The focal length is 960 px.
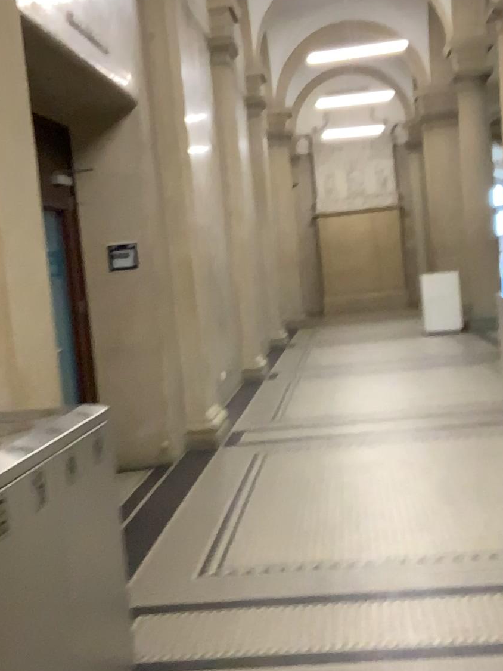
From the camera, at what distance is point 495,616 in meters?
3.71

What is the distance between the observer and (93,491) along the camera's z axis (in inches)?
116

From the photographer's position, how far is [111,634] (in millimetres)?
3028

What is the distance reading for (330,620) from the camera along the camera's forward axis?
3.82 m

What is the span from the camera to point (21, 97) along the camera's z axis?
372 cm

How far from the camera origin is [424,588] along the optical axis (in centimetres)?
407

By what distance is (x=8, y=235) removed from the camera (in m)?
3.54

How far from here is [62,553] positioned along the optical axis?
105 inches
